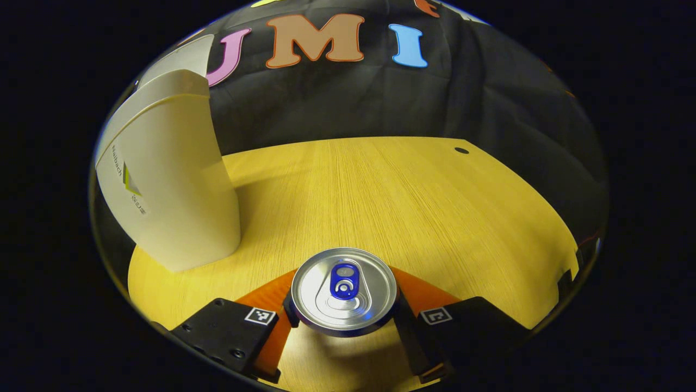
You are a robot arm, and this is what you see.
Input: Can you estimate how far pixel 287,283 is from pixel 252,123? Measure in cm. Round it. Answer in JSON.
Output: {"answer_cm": 62}
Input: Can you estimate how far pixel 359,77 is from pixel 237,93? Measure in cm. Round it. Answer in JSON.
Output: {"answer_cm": 43}
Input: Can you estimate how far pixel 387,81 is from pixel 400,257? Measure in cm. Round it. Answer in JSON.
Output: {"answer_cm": 63}
